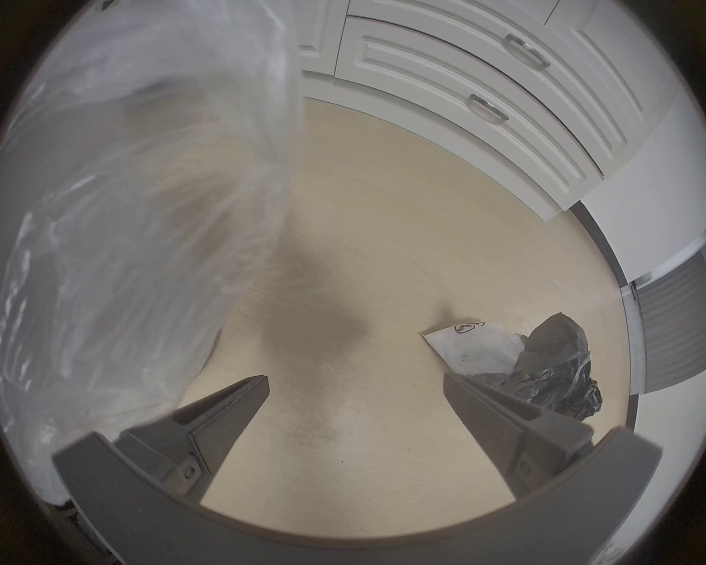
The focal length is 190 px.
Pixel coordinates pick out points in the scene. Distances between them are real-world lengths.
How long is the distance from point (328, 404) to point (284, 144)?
0.441m

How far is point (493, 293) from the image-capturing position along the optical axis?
0.919 ft

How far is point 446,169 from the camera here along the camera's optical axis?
39.6 cm

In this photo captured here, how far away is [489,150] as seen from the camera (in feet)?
1.266

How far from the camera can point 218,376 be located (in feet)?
0.537

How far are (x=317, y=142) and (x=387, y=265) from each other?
30.5cm

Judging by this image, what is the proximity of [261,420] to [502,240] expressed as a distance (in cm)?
51.4

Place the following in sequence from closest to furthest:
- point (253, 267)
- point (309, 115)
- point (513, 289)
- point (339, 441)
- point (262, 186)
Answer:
1. point (339, 441)
2. point (253, 267)
3. point (262, 186)
4. point (513, 289)
5. point (309, 115)

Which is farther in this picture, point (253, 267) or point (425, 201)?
point (425, 201)

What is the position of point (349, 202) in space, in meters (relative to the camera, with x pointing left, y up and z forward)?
(0.006, 0.125, 0.285)

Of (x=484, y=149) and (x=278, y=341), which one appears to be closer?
(x=278, y=341)

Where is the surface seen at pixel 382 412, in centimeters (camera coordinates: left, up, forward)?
(-3.3, -14.3, 18.5)

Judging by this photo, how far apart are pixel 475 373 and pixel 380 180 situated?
333 mm

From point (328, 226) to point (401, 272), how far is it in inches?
4.73

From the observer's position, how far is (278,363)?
0.604ft

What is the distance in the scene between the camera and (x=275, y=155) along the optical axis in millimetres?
298

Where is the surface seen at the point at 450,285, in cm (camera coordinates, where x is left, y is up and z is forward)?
(-14.5, -0.5, 26.5)

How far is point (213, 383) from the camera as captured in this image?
0.159 m

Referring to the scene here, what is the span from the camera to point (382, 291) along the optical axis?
239mm

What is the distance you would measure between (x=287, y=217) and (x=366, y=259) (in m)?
0.126

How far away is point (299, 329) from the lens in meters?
0.202

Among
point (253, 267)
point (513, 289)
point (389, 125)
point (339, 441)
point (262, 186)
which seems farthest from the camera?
point (389, 125)

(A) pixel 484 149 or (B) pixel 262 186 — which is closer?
(B) pixel 262 186
